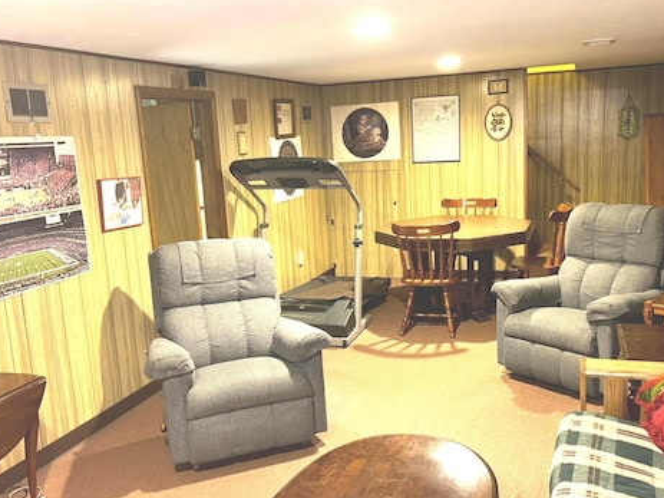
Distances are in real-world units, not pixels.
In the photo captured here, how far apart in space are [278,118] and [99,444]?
137 inches

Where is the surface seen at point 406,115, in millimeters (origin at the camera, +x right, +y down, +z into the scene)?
(788, -1405, 6908)

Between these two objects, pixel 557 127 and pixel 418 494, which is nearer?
pixel 418 494

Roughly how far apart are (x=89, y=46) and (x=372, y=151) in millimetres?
3902

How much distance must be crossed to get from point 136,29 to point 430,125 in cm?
413

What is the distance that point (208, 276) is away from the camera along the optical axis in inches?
151

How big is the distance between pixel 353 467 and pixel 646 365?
4.16 feet

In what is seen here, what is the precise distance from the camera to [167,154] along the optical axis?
17.3 ft

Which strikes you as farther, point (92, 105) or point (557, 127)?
point (557, 127)

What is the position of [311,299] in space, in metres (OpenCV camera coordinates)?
(-0.17, 0.44, 5.73)

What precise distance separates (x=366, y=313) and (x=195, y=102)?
2333 millimetres

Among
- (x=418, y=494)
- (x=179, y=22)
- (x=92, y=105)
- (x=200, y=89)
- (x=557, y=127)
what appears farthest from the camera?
(x=557, y=127)

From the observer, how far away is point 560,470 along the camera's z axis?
7.17 feet

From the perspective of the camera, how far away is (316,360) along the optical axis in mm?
3455

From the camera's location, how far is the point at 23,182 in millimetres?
3410

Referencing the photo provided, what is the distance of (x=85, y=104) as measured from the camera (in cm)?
383

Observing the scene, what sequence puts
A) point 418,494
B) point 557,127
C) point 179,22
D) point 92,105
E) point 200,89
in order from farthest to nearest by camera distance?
point 557,127
point 200,89
point 92,105
point 179,22
point 418,494

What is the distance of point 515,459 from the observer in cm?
322

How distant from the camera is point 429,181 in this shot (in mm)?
6963

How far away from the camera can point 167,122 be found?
5227 mm

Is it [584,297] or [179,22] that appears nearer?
[179,22]

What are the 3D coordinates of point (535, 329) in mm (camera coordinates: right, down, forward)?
(1267, 500, 4038)

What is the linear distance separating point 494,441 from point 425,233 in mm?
1975
